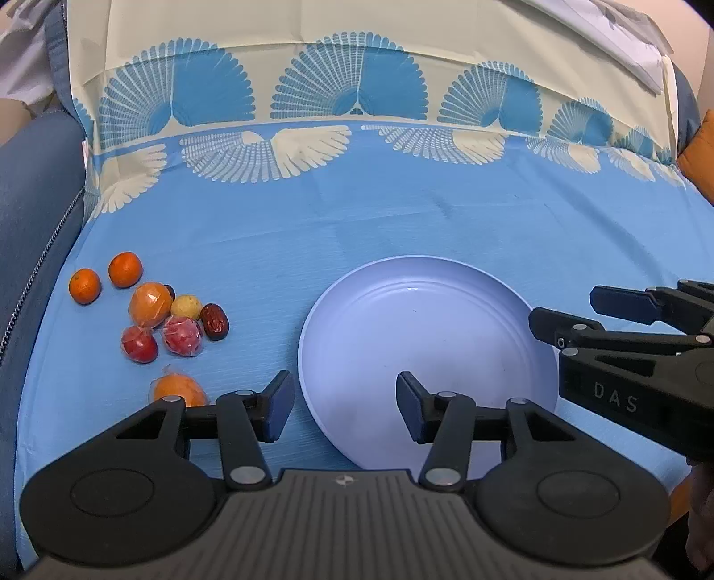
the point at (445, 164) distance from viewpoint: 46.4 cm
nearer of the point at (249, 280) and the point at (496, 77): The point at (249, 280)
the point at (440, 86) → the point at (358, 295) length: 47.6 cm
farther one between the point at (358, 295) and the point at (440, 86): The point at (440, 86)
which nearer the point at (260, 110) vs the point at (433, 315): The point at (433, 315)
